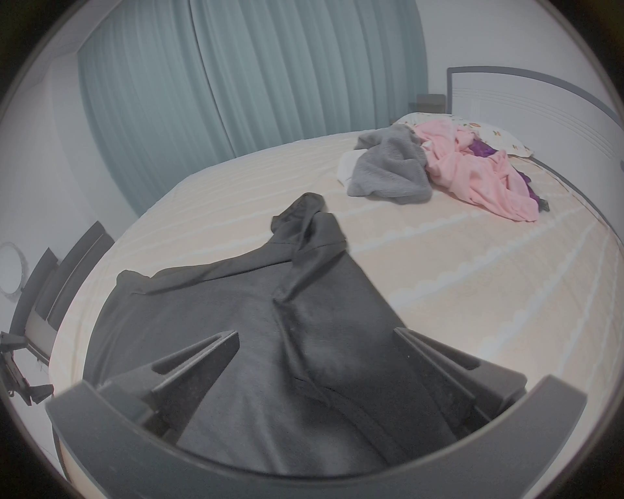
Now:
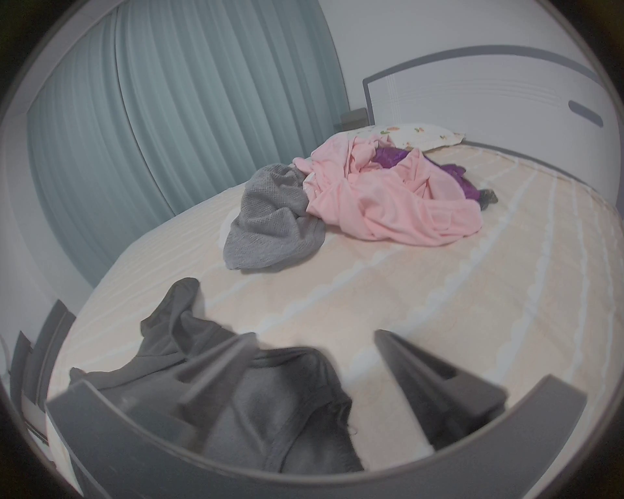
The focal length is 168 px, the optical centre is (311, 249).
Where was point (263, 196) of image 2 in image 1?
[400, 145]
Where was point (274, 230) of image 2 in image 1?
[405, 172]
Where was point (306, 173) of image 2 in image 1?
[423, 140]
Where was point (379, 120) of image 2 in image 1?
[456, 111]
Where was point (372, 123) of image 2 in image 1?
[449, 112]
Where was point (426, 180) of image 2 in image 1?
[506, 176]
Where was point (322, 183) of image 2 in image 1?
[438, 151]
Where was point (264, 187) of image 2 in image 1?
[404, 138]
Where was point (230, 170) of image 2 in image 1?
[300, 122]
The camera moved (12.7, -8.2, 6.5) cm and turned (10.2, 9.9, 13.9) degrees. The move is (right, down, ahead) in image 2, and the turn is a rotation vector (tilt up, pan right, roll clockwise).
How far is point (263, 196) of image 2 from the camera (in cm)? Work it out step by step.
Match in image 1: (400, 145)
Lens distortion: too large to triangulate
Depth ≈ 21.5 cm
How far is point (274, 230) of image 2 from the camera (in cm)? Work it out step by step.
Match in image 1: (405, 172)
Lens distortion: too large to triangulate
Depth ≈ 21.3 cm
